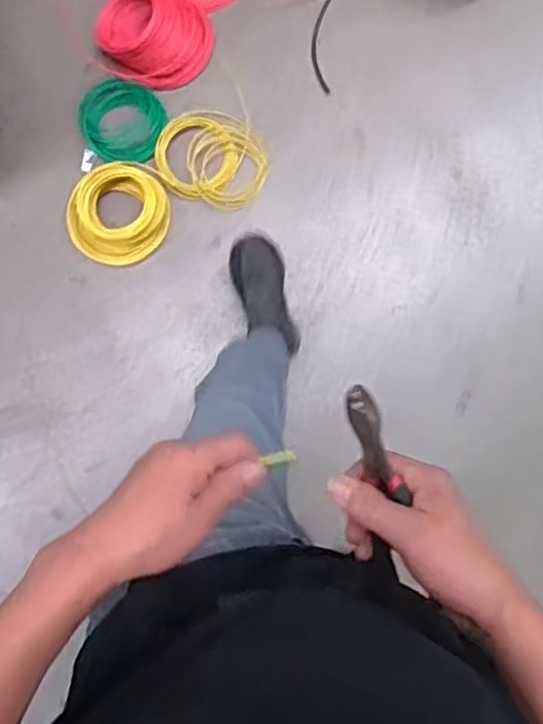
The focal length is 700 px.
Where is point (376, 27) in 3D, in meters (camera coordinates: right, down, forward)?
(0.239, -0.749, 1.468)

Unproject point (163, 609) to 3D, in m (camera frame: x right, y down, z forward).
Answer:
(-0.076, 0.165, 0.534)

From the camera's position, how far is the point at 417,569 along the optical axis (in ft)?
1.641

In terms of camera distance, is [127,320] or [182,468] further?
[127,320]

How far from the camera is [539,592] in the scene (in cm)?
153.2

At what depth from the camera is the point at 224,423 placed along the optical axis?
0.963 metres

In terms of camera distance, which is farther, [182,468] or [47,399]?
[47,399]

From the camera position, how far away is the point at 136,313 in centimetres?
146.1

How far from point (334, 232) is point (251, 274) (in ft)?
0.824

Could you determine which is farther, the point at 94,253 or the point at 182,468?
the point at 94,253

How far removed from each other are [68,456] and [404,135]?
0.976m

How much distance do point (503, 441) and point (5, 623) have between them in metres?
1.216

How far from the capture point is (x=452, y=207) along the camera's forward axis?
4.882ft

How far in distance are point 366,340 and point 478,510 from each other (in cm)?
38.5

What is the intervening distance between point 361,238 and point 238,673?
115.0 centimetres

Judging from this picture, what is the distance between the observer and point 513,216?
147.5cm

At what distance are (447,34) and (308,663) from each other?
1406mm

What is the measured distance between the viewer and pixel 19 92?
1.413 m

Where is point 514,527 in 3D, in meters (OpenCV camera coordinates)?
(0.483, 0.311, 1.523)

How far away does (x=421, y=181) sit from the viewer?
4.899 feet

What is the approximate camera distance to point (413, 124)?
148.4cm
